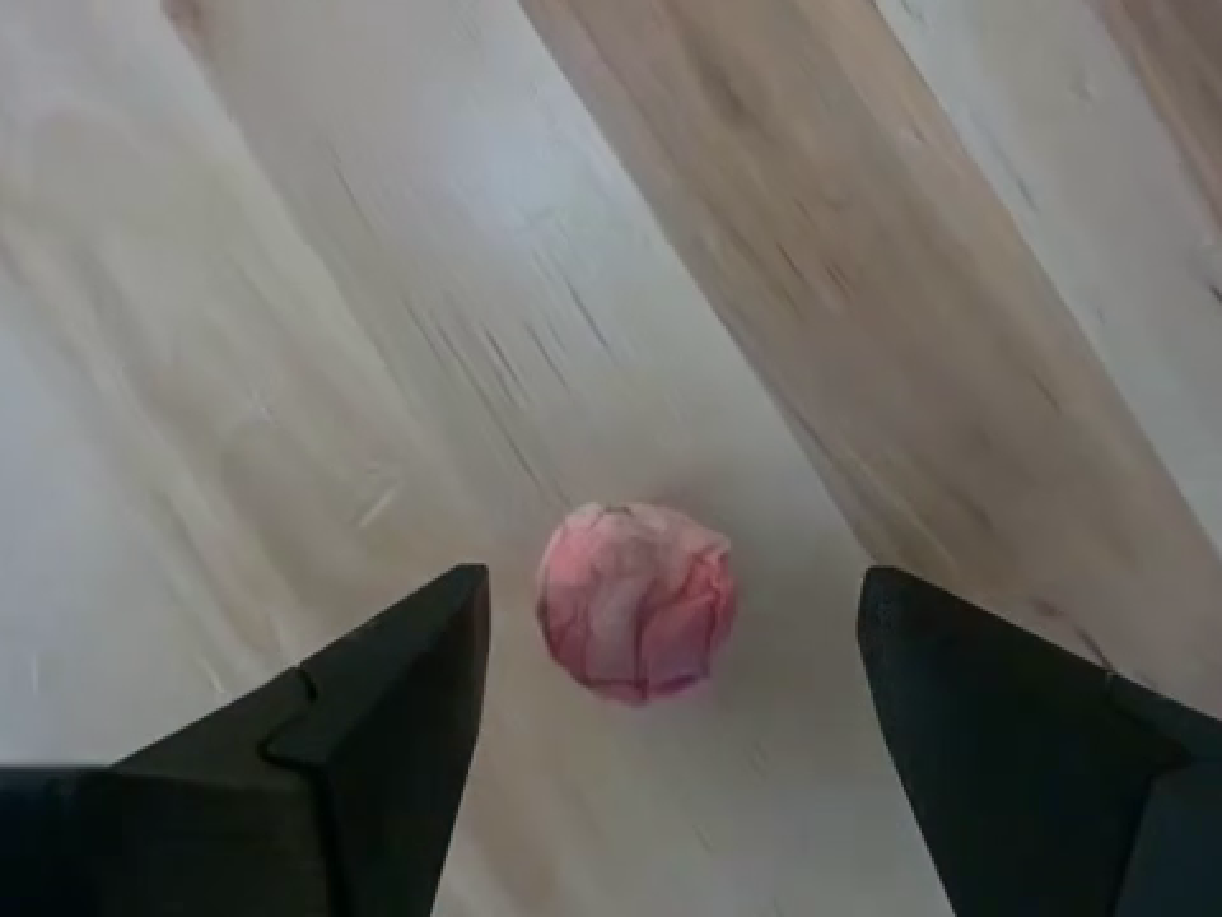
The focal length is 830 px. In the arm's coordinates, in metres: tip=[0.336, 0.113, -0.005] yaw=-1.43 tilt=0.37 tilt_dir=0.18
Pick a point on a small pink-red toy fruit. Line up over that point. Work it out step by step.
Small pink-red toy fruit: at (637, 599)
Where the gripper would land: (693, 610)
Offset right in the picture ≈ -0.008 m
Offset up in the picture ≈ 0.003 m
Picture right, in the arm's axes = (cos(yaw), sin(yaw)) = (cos(-1.43), sin(-1.43)) = (0.140, -0.990)
Picture up, in the arm's axes = (-sin(yaw), cos(yaw)) = (0.990, 0.140)
Move = offset right · picture right + offset up · picture up = -0.008 · (0.140, -0.990) + 0.003 · (0.990, 0.140) = (0.002, 0.008) m
Goal = tip + move = (0.336, 0.113) + (0.002, 0.008) = (0.338, 0.121) m
Length of the move = √(0.002² + 0.008²) = 0.008 m
Already lined up (within 0.02 m)? 0.008 < 0.02, so yes
